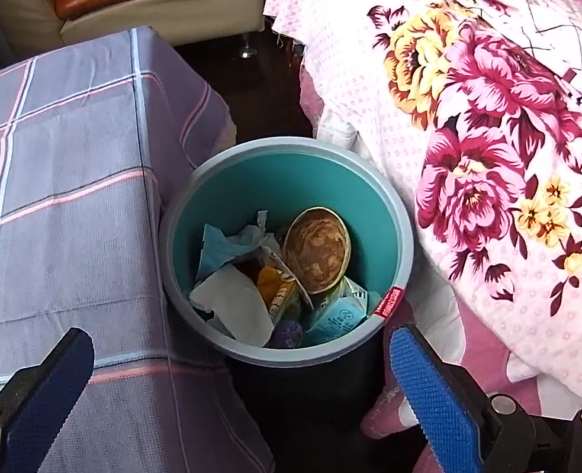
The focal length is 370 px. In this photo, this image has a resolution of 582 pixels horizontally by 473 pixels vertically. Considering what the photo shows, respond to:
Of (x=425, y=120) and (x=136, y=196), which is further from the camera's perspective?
(x=425, y=120)

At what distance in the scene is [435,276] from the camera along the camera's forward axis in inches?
14.62

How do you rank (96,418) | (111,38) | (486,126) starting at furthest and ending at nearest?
(111,38) > (486,126) > (96,418)

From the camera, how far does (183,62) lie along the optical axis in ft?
1.602

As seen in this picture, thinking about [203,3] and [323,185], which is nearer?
[323,185]

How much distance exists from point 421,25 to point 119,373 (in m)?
0.412

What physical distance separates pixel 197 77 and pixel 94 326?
44.2 centimetres

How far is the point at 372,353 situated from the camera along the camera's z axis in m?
0.529

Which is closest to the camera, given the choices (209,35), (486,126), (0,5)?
(486,126)

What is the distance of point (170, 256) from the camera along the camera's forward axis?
1.032 feet

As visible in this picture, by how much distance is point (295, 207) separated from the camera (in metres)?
0.463

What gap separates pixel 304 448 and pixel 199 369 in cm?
30.3

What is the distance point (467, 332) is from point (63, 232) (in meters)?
0.372

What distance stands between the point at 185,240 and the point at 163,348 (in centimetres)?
15.1

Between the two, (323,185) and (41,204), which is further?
(323,185)

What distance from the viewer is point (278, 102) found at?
110.4cm

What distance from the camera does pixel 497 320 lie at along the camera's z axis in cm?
23.9

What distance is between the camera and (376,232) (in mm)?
390

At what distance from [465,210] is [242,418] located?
0.341m

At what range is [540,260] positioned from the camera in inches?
8.57

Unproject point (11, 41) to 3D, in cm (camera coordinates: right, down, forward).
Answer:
(-82.2, -59.9, 73.7)

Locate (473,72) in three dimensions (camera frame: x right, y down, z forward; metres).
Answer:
(0.170, -0.144, 0.275)

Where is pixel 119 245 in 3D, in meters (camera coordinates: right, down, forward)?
(-0.128, 0.008, 0.253)
